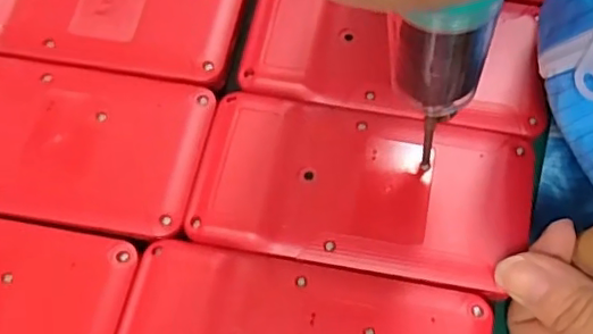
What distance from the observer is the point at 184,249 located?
0.234 meters

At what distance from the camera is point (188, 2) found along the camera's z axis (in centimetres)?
28.1

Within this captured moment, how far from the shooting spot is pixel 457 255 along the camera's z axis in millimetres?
229

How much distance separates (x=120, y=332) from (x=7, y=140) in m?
0.087

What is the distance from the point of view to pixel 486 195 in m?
0.238

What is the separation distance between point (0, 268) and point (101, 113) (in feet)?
0.213

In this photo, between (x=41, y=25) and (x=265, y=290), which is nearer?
(x=265, y=290)

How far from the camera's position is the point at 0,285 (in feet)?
0.763

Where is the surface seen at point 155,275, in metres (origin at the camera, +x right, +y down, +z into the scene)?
(-0.046, 0.037, 0.229)

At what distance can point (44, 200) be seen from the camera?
248mm

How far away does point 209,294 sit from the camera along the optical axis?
22.5 cm

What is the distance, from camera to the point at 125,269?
0.233 m

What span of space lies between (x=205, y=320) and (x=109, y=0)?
0.141m

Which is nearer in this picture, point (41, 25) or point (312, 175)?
point (312, 175)

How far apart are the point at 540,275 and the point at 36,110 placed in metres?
0.191

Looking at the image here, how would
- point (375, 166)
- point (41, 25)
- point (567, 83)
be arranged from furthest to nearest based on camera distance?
point (41, 25), point (375, 166), point (567, 83)

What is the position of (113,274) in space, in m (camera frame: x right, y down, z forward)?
(-0.060, 0.036, 0.232)

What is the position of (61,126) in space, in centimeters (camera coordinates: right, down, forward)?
(-8.5, -1.4, 25.9)

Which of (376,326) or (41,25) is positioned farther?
(41,25)

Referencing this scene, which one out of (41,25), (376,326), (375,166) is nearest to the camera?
(376,326)

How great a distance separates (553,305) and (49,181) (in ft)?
0.592

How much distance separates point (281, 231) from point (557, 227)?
9.4cm

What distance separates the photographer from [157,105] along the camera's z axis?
25.9 centimetres
